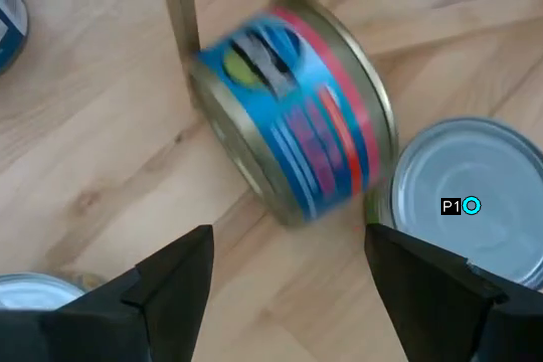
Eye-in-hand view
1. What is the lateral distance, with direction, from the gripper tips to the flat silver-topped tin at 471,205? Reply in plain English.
In the left-right direction, the flat silver-topped tin at 471,205 is displaced from the claw by 9 centimeters to the right.
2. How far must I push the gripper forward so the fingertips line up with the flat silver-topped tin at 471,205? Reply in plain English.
To be level with the flat silver-topped tin at 471,205, the gripper must still advance 4 centimeters.
